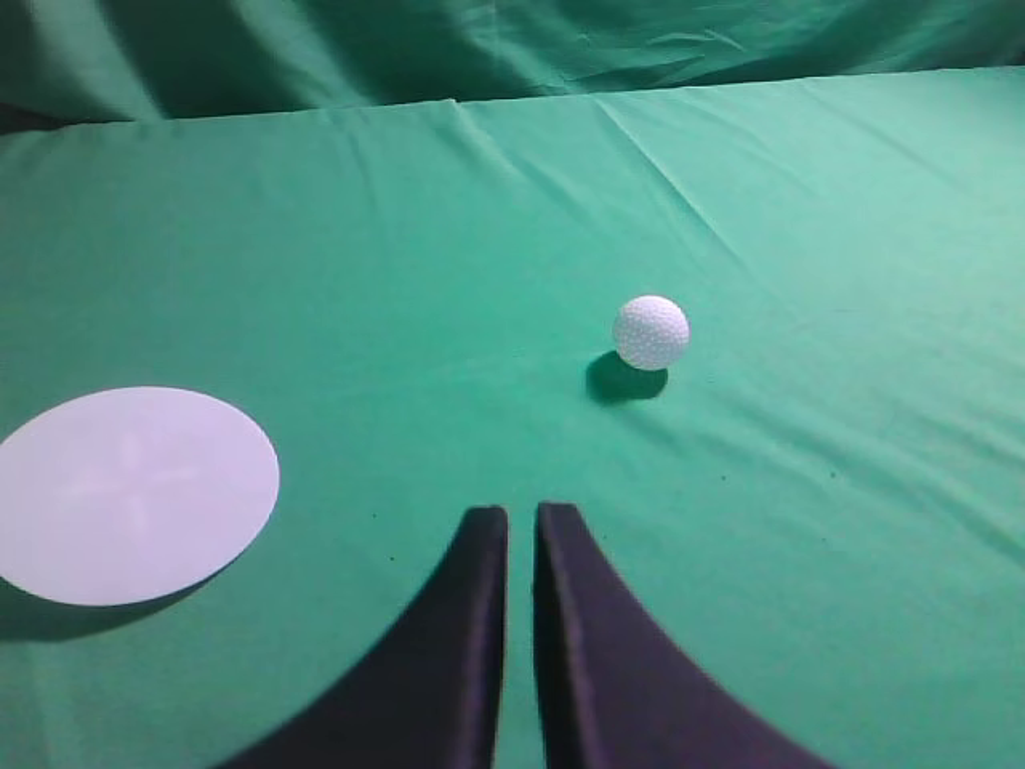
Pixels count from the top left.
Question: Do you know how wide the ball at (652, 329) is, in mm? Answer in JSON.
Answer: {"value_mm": 38}

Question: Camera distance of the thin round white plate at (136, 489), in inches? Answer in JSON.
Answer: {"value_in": 13.3}

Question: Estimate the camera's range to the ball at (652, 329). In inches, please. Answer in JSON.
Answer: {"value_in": 15.6}

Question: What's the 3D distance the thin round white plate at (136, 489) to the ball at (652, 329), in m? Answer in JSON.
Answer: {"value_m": 0.248}

